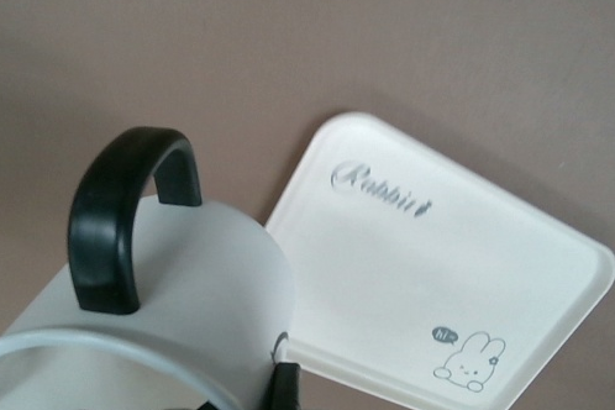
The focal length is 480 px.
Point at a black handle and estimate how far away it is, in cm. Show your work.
Position in the image: (141, 152)
Edge pixels: (78, 299), (176, 131)
Apparent span = sqrt((176 - 78)^2 + (299 - 131)^2) = 194 px
Actual span: about 5.4 cm
Depth = focal length * actual span / apparent span = 480 * 5.4 / 194 = 13.4 cm
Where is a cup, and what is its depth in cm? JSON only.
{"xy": [166, 313], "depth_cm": 12.8}
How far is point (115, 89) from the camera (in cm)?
33.9
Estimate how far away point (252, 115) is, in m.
0.354
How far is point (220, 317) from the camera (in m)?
0.138
